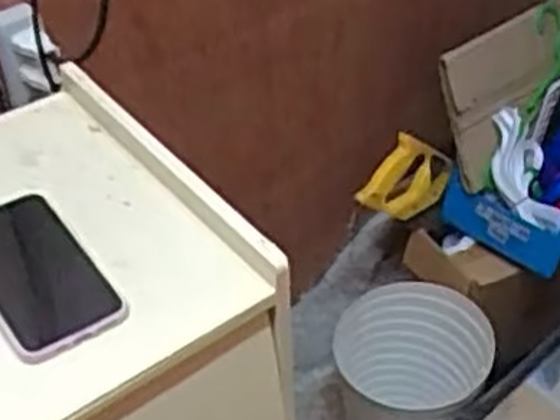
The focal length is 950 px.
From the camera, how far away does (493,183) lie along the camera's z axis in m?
1.417

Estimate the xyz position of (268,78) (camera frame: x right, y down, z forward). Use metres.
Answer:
(-0.013, -0.180, 1.327)

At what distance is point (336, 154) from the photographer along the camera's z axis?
1.465 m

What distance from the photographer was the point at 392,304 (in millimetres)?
1396

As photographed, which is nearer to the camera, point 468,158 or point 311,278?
point 468,158

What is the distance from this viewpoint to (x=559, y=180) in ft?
4.578

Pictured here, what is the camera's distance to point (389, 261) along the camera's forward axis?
159.4cm

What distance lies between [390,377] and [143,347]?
733mm

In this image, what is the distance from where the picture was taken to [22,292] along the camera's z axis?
2.367 ft

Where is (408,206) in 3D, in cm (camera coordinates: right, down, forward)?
(19.4, -0.5, 143.4)

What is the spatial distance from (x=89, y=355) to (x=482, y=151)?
870 mm

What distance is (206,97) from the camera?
118.6cm

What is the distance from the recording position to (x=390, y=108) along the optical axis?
4.840 feet

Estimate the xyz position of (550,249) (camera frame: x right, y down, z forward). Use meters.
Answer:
(0.392, 0.059, 1.347)

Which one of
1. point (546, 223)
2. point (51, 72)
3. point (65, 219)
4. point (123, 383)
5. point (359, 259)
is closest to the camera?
point (123, 383)

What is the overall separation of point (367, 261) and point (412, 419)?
14.83 inches

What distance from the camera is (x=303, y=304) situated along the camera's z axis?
5.389 feet

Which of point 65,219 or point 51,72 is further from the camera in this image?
point 51,72

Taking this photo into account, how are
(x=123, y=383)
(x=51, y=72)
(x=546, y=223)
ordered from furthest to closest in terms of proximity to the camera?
(x=546, y=223)
(x=51, y=72)
(x=123, y=383)

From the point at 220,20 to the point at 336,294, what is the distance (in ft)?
1.807

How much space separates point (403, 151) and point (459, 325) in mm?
264

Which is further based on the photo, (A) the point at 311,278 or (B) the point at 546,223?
(A) the point at 311,278

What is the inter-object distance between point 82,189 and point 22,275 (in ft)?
0.322
